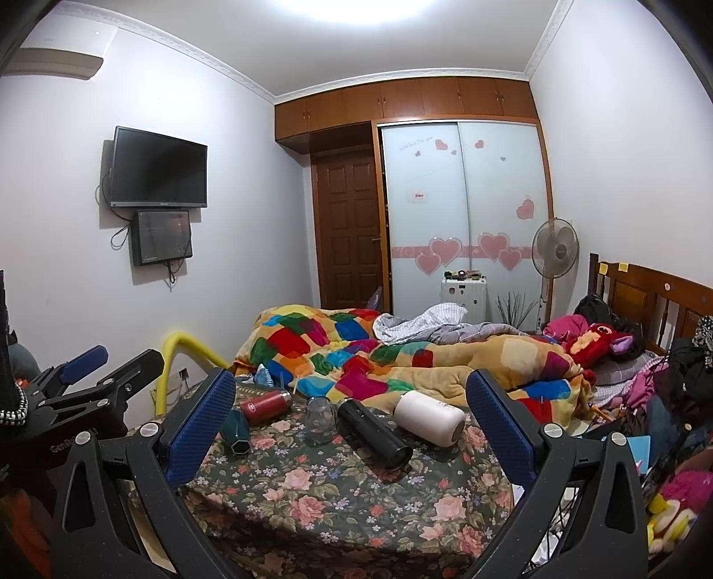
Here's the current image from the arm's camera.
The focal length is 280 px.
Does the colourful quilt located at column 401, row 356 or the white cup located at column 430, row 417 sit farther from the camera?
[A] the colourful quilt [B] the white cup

A

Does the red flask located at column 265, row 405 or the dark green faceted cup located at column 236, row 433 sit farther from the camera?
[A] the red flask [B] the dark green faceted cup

A

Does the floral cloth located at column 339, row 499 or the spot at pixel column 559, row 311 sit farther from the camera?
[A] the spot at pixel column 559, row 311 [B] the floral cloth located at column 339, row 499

A

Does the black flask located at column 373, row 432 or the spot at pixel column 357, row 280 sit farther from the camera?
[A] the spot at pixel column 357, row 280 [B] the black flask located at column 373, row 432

A

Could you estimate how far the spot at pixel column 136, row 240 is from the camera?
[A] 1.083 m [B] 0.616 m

A

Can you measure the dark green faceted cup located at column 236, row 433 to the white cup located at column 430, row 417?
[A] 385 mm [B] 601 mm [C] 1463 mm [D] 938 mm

A

